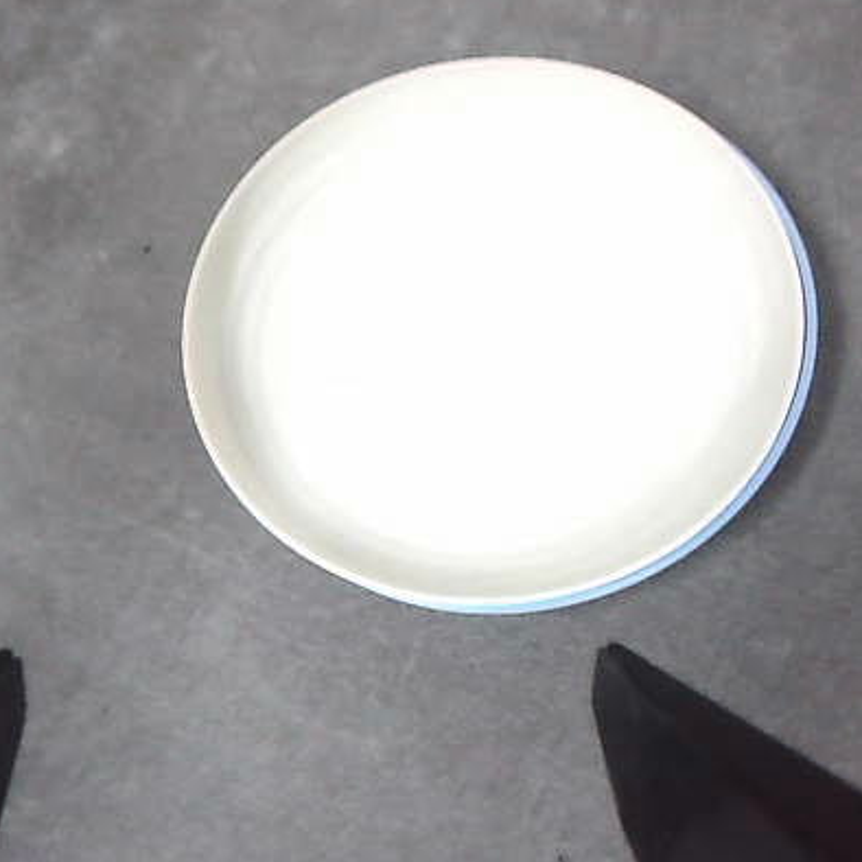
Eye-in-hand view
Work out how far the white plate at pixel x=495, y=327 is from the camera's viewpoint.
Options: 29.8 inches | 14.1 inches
14.1 inches
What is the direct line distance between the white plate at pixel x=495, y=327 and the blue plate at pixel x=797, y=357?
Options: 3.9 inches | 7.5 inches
3.9 inches
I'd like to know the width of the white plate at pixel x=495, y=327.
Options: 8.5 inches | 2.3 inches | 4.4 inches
8.5 inches
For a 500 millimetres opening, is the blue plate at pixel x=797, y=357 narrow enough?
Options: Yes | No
Yes
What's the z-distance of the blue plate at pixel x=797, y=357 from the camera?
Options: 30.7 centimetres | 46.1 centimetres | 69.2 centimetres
30.7 centimetres
